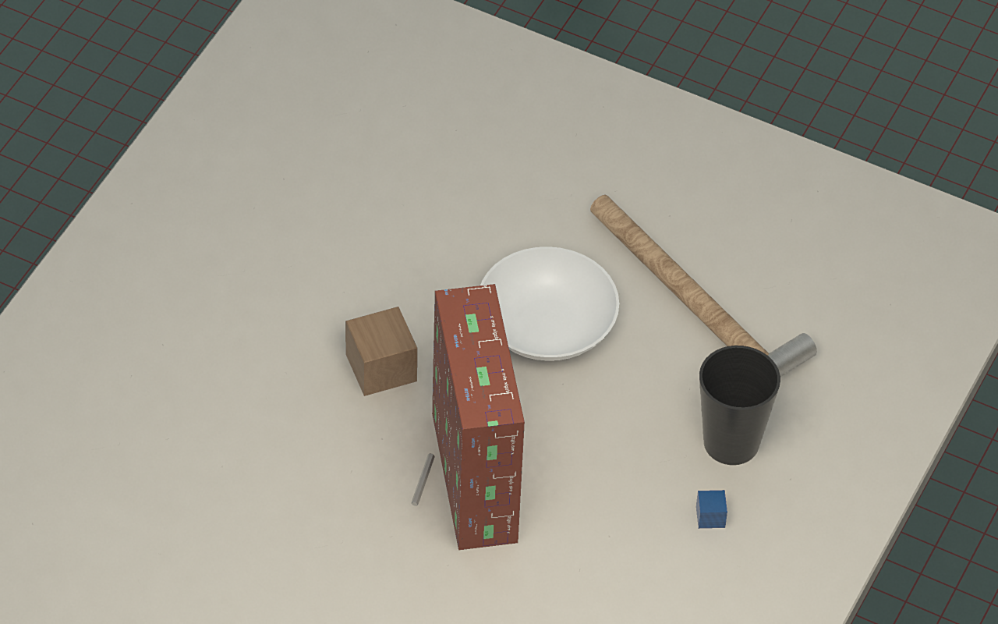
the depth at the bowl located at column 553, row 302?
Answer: Approximately 12.6 ft.
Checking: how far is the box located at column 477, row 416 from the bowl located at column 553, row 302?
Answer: Roughly 1.2 ft.
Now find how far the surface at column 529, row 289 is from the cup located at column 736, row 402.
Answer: Looks like 0.9 ft.
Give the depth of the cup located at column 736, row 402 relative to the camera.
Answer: I'd estimate 12.2 ft.
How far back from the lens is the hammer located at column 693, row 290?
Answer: It's roughly 12.6 ft from the lens.
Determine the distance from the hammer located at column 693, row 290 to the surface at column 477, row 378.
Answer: About 1.3 ft.
